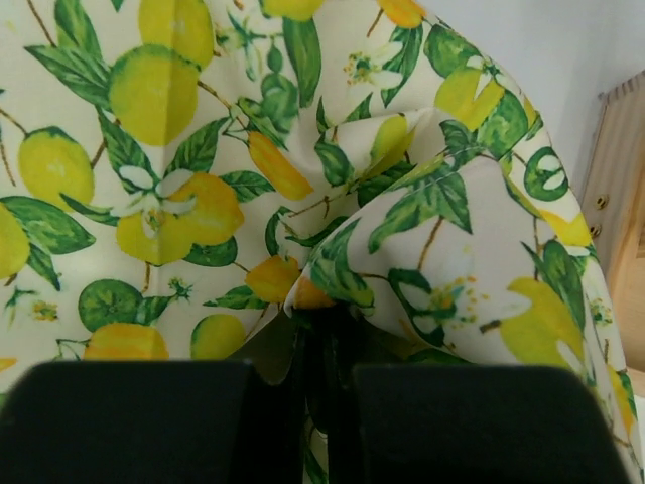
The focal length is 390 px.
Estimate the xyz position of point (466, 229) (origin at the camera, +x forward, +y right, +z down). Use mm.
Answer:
(84, 30, -3)

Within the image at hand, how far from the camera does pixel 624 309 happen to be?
313 mm

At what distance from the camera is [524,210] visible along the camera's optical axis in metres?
0.09

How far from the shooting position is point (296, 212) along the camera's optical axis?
0.13 m

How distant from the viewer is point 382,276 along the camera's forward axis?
8.8cm

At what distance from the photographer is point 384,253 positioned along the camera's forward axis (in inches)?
3.39

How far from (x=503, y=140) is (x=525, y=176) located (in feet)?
0.05

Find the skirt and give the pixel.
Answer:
(203, 202)

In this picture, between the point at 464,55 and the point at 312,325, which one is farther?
the point at 464,55

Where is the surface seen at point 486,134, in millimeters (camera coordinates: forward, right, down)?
(131, 54, -37)

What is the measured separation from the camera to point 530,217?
91 mm

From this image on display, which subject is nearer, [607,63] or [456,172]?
[456,172]

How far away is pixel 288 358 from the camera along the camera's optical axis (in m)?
0.08

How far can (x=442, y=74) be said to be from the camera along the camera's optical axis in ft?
0.43

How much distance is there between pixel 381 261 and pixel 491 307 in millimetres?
24

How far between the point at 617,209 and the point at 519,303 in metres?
0.26

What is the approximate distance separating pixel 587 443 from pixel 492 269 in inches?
2.10

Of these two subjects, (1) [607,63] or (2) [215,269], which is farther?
(1) [607,63]
